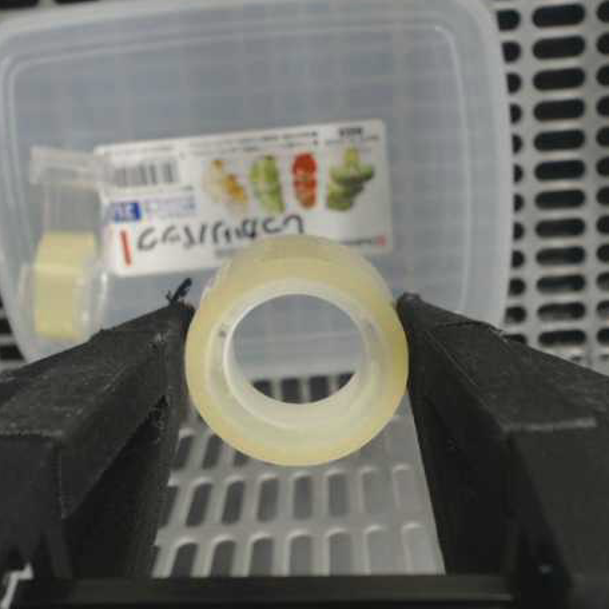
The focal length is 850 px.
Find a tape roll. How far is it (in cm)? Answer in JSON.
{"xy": [277, 432], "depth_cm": 15.9}
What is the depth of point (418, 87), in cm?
32.7
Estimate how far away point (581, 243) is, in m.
0.419
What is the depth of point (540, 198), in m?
0.418
